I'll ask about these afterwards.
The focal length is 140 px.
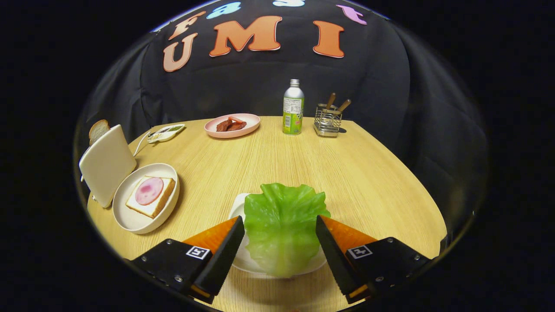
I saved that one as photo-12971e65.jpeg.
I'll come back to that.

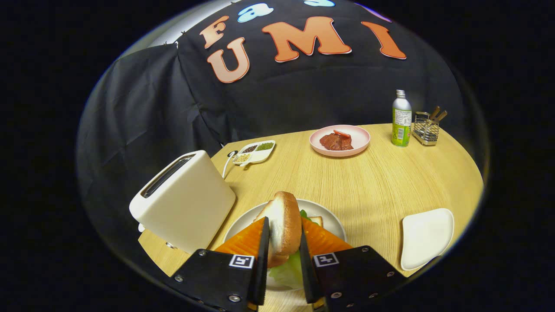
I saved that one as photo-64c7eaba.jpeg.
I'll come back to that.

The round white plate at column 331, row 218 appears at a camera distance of 20.0 cm.
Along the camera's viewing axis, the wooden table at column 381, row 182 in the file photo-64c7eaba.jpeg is 25.7 cm out.
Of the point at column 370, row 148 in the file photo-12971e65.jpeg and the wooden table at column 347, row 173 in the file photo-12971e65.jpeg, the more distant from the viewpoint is the point at column 370, row 148 in the file photo-12971e65.jpeg.
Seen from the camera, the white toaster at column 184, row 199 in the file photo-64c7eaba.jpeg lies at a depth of 18.7 cm.
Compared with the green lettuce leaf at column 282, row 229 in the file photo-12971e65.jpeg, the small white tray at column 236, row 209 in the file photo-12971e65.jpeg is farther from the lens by 6.1 cm.
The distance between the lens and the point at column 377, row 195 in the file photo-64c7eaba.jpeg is 23.3 cm.
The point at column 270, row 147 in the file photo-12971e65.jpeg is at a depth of 38.9 cm.
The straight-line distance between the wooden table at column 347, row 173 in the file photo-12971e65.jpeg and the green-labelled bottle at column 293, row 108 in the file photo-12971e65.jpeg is 25.7 cm.
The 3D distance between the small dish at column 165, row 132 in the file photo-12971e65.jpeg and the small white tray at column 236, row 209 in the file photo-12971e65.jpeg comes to 54.6 cm.
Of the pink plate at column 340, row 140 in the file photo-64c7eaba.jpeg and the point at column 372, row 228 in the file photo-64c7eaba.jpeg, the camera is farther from the pink plate at column 340, row 140 in the file photo-64c7eaba.jpeg.
